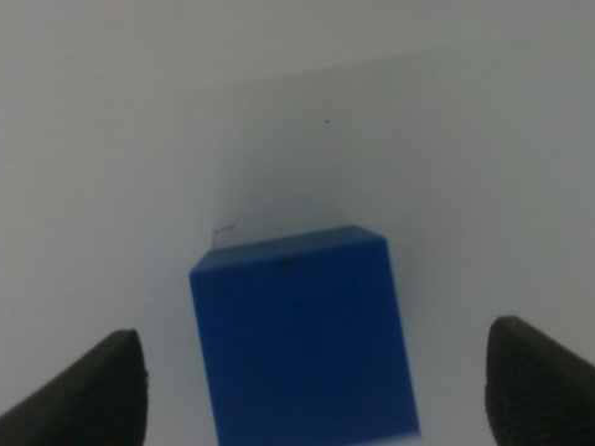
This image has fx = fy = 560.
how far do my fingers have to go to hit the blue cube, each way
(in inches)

left: 0.2 in, then up: 0.2 in, then forward: 1.0 in

